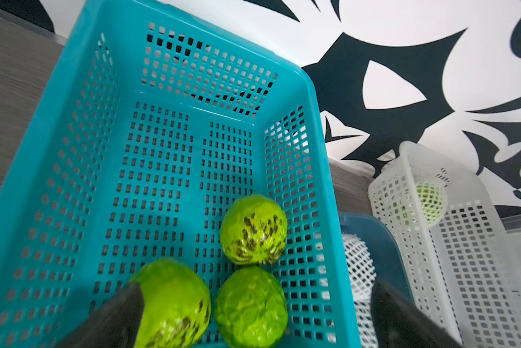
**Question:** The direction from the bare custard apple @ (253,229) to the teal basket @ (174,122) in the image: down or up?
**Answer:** Up.

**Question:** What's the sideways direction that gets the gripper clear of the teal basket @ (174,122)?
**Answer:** Right.

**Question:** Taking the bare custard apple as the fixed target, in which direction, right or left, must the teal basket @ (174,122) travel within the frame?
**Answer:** Right.

